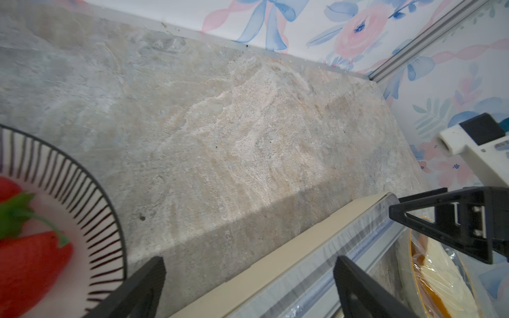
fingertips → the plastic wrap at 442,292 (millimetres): 365
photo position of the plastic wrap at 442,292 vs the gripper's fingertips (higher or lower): lower
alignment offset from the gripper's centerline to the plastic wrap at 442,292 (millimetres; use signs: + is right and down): 291, 198
